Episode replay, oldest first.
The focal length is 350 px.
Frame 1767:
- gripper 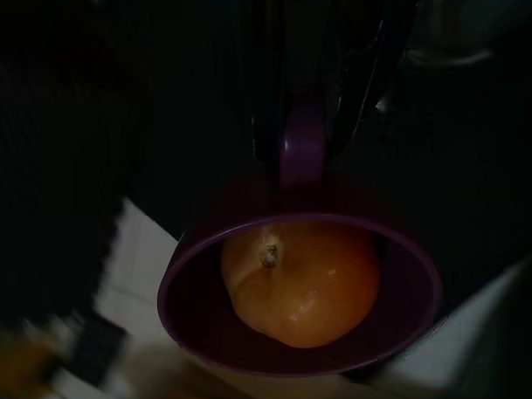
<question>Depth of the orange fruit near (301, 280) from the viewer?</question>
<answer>Approximately 10.9 centimetres</answer>
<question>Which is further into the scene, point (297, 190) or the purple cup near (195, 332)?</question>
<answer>The purple cup near (195, 332)</answer>
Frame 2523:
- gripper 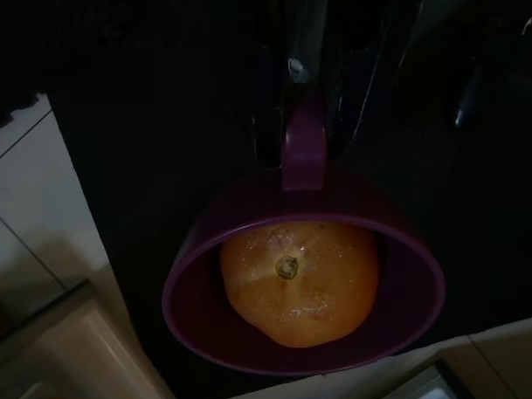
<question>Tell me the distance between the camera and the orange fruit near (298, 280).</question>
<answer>Approximately 12.6 centimetres</answer>
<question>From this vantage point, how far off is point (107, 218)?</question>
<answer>Approximately 63.7 centimetres</answer>
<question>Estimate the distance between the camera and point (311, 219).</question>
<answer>Approximately 8.1 centimetres</answer>
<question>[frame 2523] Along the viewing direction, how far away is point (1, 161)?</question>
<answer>Approximately 63.7 centimetres</answer>
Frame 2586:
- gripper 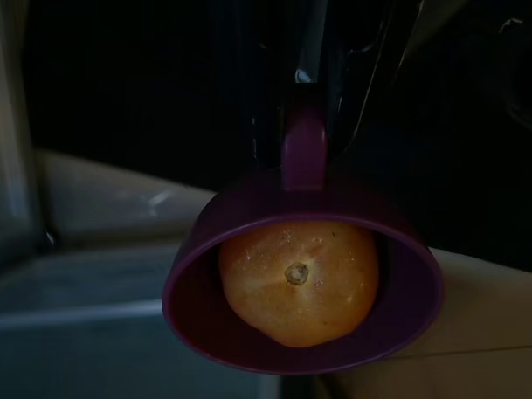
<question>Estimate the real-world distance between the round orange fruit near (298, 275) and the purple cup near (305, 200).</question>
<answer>Approximately 4.6 centimetres</answer>
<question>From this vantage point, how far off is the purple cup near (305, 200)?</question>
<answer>Approximately 9.2 centimetres</answer>
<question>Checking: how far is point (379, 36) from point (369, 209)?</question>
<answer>Approximately 4.9 centimetres</answer>
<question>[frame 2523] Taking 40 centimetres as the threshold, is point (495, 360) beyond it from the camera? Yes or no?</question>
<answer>Yes</answer>
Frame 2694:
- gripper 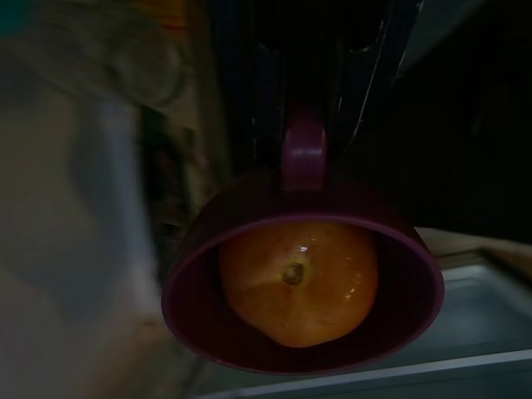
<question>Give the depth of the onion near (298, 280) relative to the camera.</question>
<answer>Approximately 10.7 centimetres</answer>
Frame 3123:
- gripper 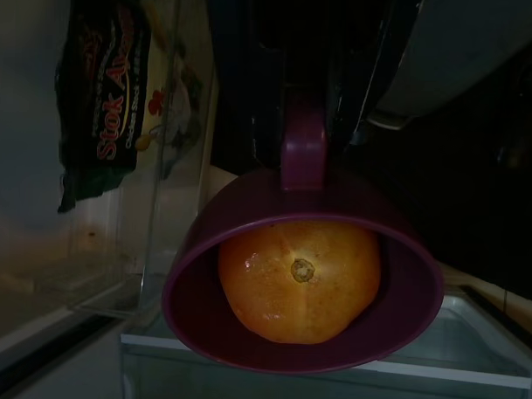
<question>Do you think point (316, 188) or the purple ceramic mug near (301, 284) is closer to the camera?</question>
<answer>Point (316, 188)</answer>
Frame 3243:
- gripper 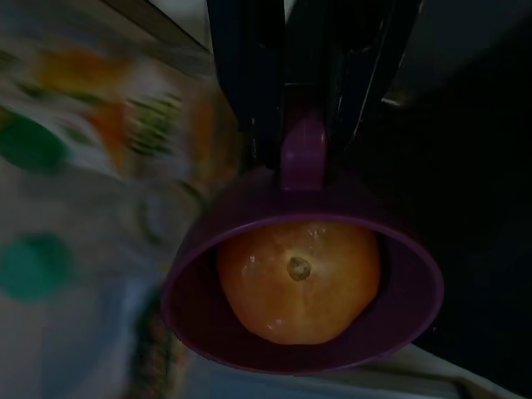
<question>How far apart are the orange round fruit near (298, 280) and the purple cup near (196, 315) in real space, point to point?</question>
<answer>Approximately 4.4 centimetres</answer>
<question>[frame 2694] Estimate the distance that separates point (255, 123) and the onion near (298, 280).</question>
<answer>Approximately 5.2 centimetres</answer>
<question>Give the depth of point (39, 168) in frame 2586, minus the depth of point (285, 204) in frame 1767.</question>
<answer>57.2 centimetres</answer>
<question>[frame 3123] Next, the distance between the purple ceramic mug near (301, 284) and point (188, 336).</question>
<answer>Approximately 4.2 centimetres</answer>
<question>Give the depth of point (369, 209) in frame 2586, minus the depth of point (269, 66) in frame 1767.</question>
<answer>3.2 centimetres</answer>
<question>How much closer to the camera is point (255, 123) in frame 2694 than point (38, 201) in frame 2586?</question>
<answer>56.2 centimetres</answer>
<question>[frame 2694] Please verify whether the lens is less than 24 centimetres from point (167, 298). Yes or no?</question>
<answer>Yes</answer>
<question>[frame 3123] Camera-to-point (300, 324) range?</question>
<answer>Approximately 12.6 centimetres</answer>
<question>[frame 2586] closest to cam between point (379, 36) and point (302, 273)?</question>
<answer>Point (379, 36)</answer>
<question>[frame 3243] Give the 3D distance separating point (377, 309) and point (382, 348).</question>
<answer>Approximately 1.5 centimetres</answer>
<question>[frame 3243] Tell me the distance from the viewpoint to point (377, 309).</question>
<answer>Approximately 14.3 centimetres</answer>
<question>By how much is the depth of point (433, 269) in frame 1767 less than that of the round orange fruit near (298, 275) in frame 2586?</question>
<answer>3.5 centimetres</answer>
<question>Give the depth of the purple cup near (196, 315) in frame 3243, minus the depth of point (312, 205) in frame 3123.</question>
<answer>5.1 centimetres</answer>
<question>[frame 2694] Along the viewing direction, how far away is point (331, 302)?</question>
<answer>Approximately 11.1 centimetres</answer>
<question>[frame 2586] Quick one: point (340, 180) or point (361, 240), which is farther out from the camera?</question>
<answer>Point (361, 240)</answer>
